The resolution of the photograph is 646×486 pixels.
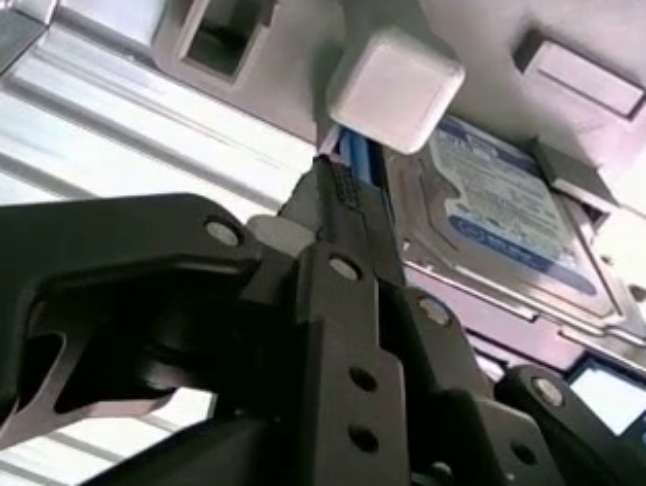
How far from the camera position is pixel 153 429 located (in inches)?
18.29

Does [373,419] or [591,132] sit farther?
[591,132]

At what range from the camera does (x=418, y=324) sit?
12.1 centimetres

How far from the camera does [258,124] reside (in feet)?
1.23

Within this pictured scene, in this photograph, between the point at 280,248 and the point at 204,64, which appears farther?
the point at 204,64

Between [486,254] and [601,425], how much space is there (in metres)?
0.14

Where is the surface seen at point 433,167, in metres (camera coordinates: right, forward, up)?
(0.039, 0.296, 0.027)

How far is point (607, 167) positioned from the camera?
1.245 feet

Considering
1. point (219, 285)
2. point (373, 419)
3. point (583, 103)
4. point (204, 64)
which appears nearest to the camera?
point (373, 419)

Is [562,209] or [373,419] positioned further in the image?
[562,209]

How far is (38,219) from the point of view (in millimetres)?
97

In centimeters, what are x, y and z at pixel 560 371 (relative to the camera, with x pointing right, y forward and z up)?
(7.2, 25.1, -3.9)

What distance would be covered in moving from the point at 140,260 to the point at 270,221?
4.0cm

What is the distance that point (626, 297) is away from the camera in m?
0.28

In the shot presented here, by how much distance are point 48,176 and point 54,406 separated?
1.015ft

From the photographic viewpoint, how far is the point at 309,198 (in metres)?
0.15

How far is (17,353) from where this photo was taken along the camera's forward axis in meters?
0.08

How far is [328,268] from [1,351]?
5.1 cm

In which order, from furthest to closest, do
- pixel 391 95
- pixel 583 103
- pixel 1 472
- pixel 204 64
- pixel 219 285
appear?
pixel 1 472 > pixel 583 103 > pixel 204 64 > pixel 391 95 > pixel 219 285

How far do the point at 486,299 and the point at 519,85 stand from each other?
0.15m

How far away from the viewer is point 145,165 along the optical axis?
0.39 metres

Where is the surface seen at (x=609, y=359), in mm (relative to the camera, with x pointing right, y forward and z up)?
(86, 247, -35)

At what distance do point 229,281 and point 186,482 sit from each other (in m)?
0.04
